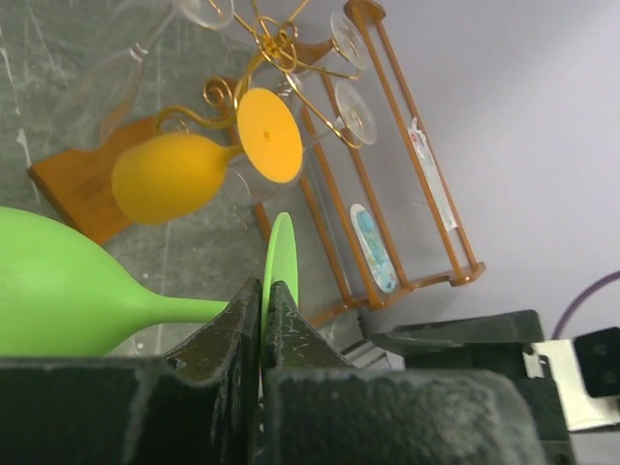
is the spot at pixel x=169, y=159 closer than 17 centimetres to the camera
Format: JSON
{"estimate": false}
